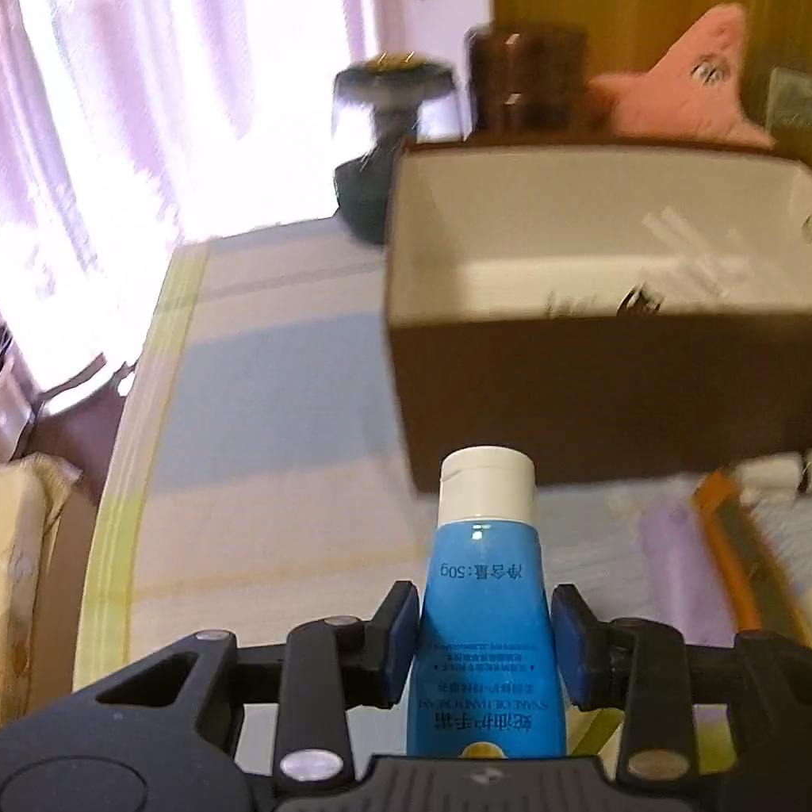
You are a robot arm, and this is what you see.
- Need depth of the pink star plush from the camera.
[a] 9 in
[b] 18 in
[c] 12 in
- [b]
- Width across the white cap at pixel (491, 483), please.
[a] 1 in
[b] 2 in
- [a]
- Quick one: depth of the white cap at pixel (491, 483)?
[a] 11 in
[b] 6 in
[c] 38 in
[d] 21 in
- [b]
